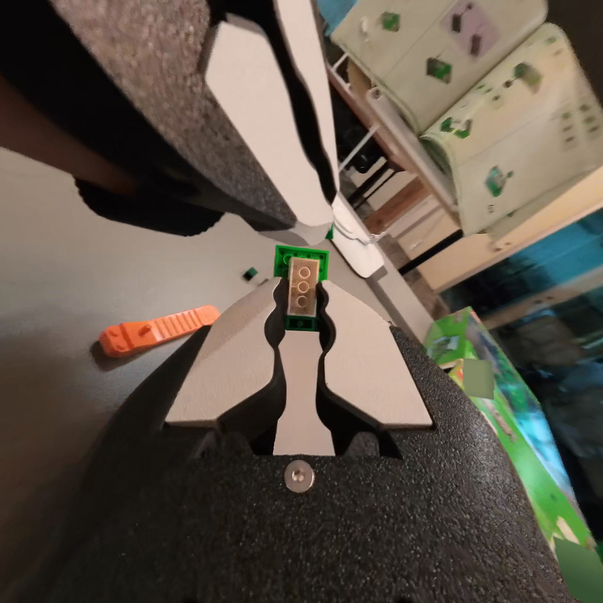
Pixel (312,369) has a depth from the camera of 23.3 centimetres.
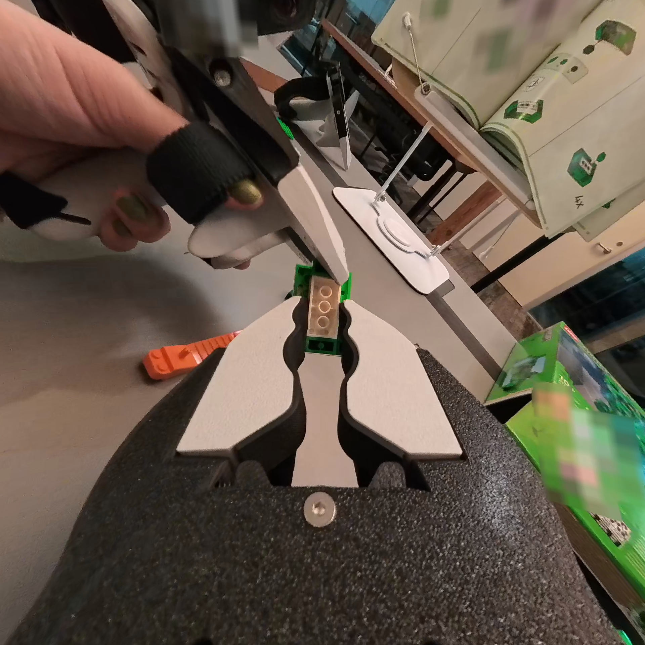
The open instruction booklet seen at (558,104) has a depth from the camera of 27.9 centimetres.
